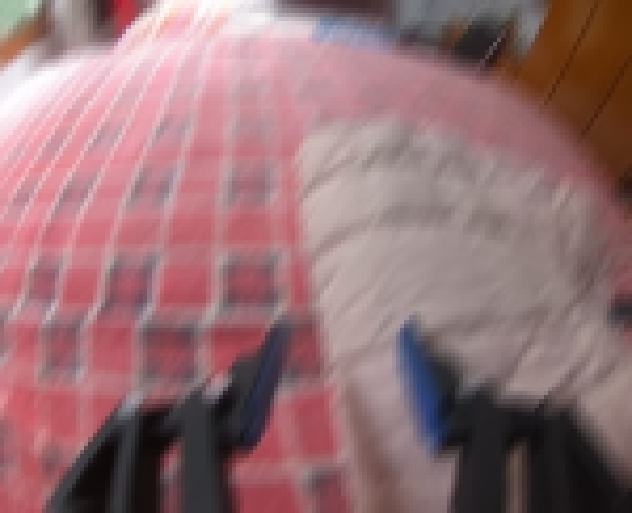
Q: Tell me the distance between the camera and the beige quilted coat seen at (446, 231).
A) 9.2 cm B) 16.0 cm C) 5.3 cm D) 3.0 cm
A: B) 16.0 cm
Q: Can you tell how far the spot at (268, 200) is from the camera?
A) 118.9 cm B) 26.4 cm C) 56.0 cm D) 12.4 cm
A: B) 26.4 cm
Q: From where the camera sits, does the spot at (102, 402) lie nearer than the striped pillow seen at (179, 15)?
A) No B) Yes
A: B) Yes
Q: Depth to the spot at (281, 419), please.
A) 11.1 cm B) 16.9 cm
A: B) 16.9 cm
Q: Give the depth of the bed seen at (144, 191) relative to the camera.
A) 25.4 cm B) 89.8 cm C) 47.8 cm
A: A) 25.4 cm
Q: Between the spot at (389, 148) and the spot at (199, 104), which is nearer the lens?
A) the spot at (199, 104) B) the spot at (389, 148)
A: B) the spot at (389, 148)
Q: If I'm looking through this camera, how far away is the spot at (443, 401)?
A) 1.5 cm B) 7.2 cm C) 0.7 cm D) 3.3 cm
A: B) 7.2 cm
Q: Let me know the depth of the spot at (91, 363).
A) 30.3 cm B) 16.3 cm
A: B) 16.3 cm
